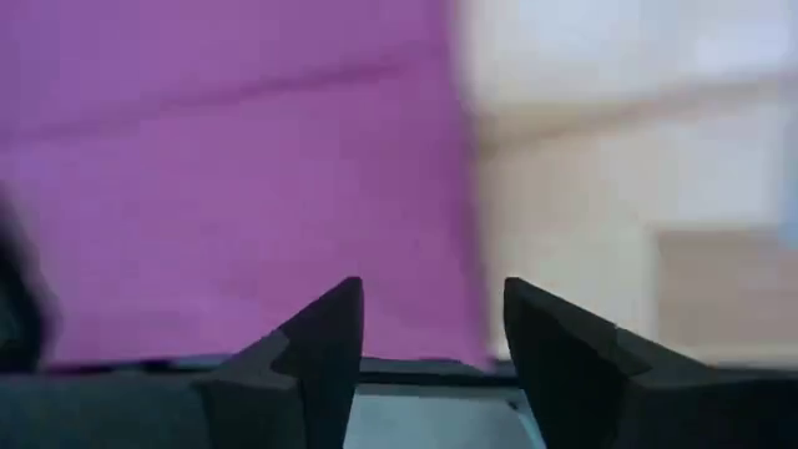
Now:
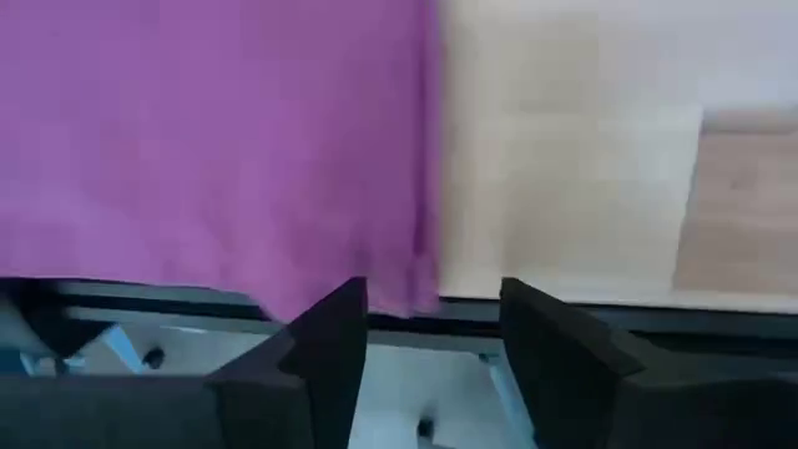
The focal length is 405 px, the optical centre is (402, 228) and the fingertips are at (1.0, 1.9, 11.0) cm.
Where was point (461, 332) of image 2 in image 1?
[496, 384]
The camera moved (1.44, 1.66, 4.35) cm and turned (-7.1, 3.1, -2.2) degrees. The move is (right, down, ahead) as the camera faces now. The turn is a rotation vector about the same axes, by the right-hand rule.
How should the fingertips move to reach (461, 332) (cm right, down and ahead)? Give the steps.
In image 1: (496, 384)
Lens distortion: small
With the camera's turn undone = (496, 384) rotated by (7.1, -3.1, 2.2) degrees = (465, 330)
Parallax in x = 465 - 461 = 4 px, too small to triangulate
Estimated depth ~ 13.3 cm
Right of the camera = (x - centre x) * depth / focal length = (461 - 402) * 13.3 / 405 = 1.9 cm
Down from the camera = (y - centre y) * depth / focal length = (332 - 228) * 13.3 / 405 = 3.4 cm
Offset = (right, down, depth) - fingertips = (1.9, 3.4, 13.3) - (1.0, 1.9, 11.0) = (0.9, 1.5, 2.3) cm
Would the fingertips close on that exact spot? no
